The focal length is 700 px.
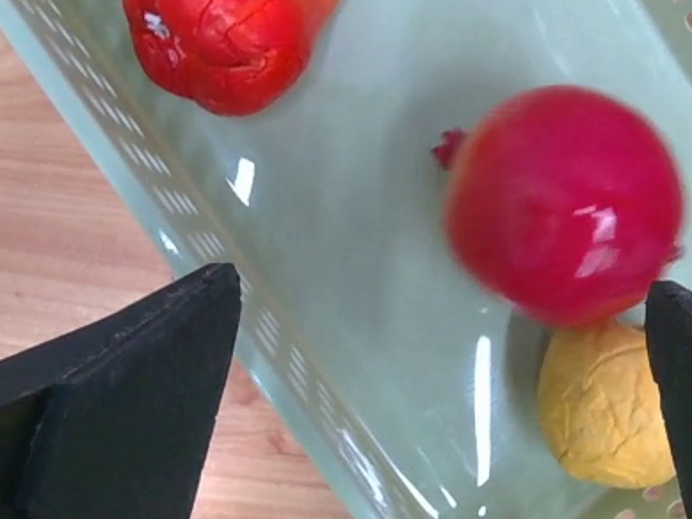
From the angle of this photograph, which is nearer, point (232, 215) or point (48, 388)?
point (48, 388)

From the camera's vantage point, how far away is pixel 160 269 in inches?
9.91

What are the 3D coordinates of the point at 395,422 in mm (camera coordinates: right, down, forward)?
(19, 59, 260)

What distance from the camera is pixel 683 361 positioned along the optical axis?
0.392 feet

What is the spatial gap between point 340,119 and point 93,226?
93mm

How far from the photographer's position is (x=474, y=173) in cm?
20.3

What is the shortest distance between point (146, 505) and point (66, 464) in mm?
27

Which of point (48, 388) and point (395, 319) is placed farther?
point (395, 319)

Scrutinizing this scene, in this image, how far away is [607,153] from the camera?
18.6 cm

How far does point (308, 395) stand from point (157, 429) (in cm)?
8.4

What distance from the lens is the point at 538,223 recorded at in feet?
0.62

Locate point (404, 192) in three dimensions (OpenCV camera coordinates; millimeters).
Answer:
(22, -25, 258)

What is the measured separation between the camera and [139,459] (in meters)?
0.11

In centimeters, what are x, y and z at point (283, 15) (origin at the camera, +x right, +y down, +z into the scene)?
(-1.8, -7.1, 20.2)

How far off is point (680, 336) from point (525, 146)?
0.278ft

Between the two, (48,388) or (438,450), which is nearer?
(48,388)

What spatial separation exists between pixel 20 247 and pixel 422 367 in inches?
5.66

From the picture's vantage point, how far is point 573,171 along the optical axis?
185 millimetres

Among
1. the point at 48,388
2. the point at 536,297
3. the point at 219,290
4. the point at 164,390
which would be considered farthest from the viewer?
the point at 536,297

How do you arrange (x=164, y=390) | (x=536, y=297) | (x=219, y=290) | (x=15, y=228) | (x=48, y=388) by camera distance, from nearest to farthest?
(x=48, y=388) < (x=164, y=390) < (x=219, y=290) < (x=536, y=297) < (x=15, y=228)

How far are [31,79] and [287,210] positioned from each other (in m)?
0.10

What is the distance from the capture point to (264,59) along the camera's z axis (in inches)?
8.05

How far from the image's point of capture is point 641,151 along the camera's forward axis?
18.8 centimetres
